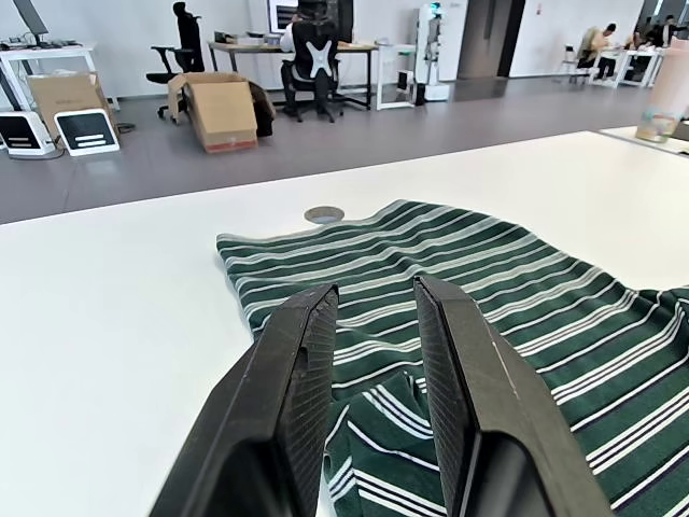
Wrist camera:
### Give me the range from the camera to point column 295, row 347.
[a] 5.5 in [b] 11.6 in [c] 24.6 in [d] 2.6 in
[d]

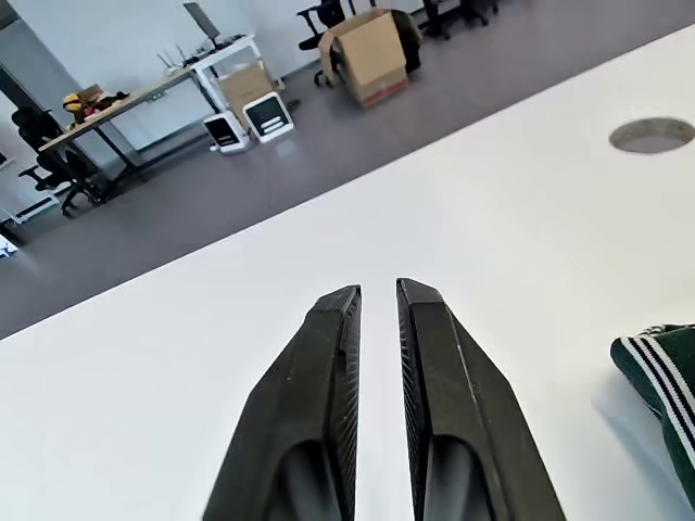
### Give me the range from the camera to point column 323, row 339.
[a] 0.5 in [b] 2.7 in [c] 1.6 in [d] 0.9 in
[b]

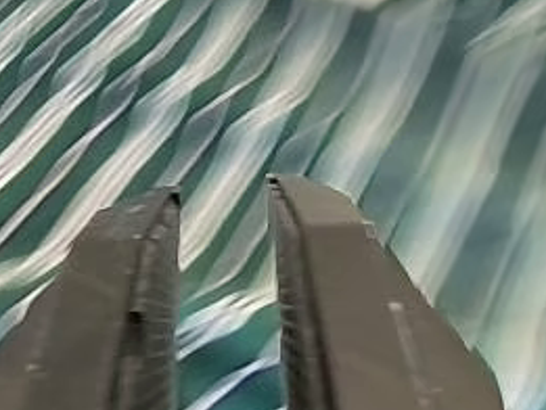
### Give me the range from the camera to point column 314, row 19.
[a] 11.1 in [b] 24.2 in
[a]

